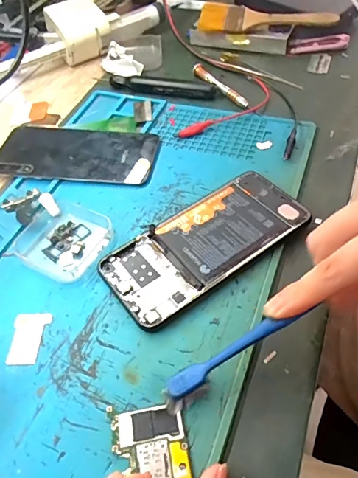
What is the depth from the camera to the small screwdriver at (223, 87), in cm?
45.7
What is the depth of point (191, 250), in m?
0.310
